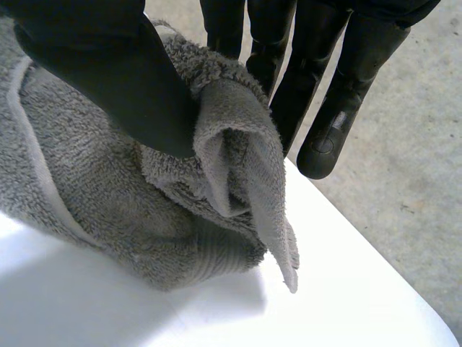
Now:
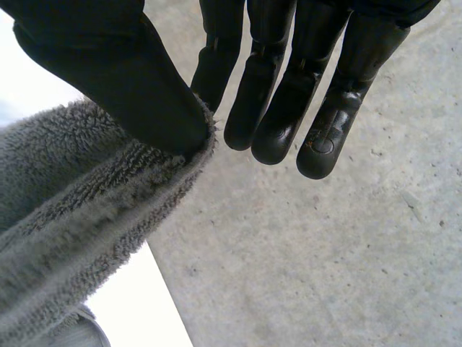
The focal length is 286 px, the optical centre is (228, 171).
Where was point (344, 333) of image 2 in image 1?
out of view
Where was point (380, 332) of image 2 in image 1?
out of view
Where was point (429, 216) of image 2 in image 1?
out of view
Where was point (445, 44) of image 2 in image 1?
out of view
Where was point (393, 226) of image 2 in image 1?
out of view
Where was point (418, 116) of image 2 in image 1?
out of view
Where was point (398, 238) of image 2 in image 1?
out of view
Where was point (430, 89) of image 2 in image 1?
out of view
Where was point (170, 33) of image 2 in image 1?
out of view
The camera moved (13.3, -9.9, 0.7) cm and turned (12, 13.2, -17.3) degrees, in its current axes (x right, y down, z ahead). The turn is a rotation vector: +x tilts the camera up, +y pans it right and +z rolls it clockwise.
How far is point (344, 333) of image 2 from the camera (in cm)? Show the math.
Same point in image 1: out of view, so can't triangulate
Estimated depth: about 57.7 cm
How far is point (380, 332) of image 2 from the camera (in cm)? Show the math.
Same point in image 1: out of view, so can't triangulate
Estimated depth: about 56.3 cm
